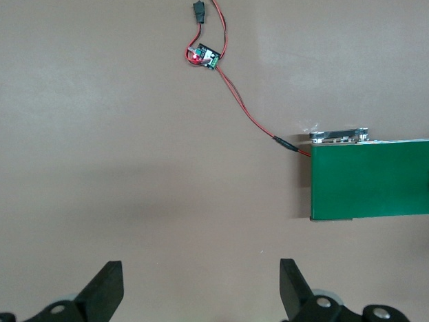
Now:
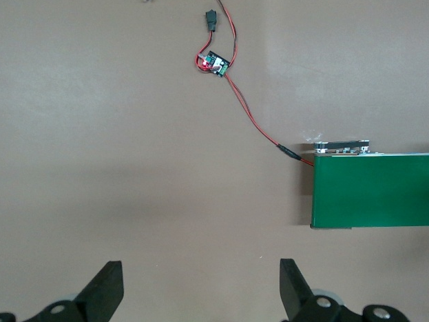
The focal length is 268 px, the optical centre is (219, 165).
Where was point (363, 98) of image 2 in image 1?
[361, 85]
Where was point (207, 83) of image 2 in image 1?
[199, 77]
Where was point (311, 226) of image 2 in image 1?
[311, 219]
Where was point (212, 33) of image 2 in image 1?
[201, 25]
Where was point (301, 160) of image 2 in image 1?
[299, 151]
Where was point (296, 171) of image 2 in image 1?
[294, 163]
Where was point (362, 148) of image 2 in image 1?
[361, 136]
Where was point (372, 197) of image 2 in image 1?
[372, 186]
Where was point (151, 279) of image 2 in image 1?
[152, 277]
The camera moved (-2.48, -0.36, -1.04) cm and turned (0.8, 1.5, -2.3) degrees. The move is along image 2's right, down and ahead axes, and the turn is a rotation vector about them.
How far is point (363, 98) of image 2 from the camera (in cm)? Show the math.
Same point in image 1: (361, 85)
Lens distortion: small
With the camera's turn undone = (361, 85) rotated by (-0.8, -1.5, 2.3) degrees = (355, 96)
Parallax in x = 355 - 363 = -8 px, too small to triangulate
Depth ≈ 56.8 cm
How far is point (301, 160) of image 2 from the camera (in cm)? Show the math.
Same point in image 1: (299, 151)
Lens distortion: small
With the camera's turn undone = (299, 151) rotated by (-0.8, -1.5, 2.3) degrees = (292, 158)
Parallax in x = 292 - 301 = -9 px, too small to triangulate
Depth ≈ 59.1 cm
